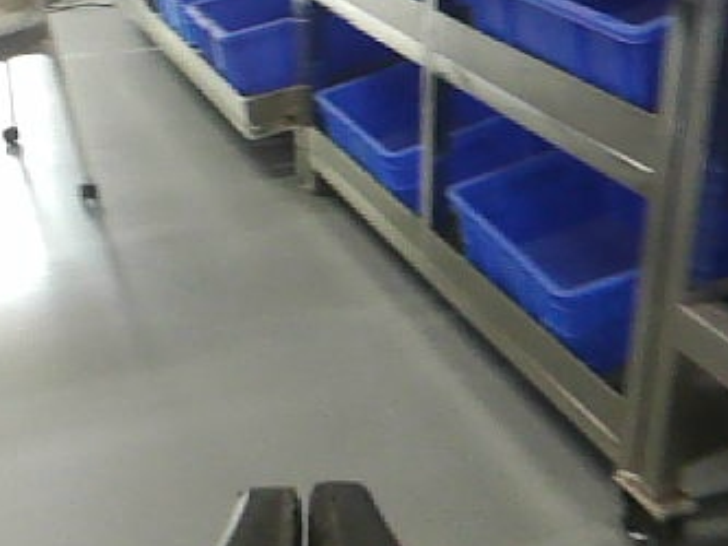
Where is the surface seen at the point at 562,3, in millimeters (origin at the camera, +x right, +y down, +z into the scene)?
(254, -348, 1426)

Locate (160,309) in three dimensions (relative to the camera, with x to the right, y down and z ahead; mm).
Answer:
(-407, 73, 2124)

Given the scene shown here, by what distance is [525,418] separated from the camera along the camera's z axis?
180.8 centimetres

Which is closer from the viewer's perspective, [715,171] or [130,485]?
[715,171]

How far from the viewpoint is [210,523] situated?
60.68 inches

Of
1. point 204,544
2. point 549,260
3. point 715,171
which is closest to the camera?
point 715,171

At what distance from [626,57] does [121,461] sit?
949 millimetres

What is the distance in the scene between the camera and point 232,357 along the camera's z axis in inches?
77.12

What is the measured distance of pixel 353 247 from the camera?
2395 millimetres

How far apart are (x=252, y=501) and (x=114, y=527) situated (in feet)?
4.93

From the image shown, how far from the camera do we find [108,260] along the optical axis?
7.582 feet

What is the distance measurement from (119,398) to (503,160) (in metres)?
0.84

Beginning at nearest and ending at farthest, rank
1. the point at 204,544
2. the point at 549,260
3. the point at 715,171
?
the point at 715,171
the point at 204,544
the point at 549,260

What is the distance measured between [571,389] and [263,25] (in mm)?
1545

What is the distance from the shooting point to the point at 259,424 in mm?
1769

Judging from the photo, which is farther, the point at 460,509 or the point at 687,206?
the point at 460,509

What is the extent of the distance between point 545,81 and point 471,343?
2.159 feet

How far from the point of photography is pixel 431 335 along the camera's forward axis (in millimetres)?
2046

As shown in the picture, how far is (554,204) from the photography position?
1.98m

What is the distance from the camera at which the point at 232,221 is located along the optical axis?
2507 millimetres

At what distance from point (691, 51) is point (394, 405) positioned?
2.792 feet

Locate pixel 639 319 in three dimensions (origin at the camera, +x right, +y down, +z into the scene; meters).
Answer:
(0.351, 0.061, 1.416)
